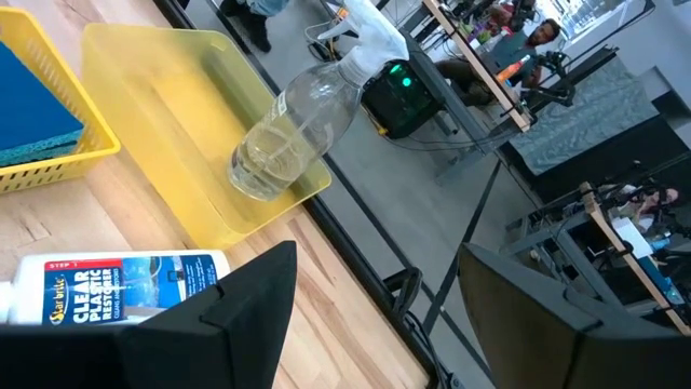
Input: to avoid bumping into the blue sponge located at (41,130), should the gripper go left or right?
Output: right
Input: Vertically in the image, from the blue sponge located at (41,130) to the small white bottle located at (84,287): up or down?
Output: down
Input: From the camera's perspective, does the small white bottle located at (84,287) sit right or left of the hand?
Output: left
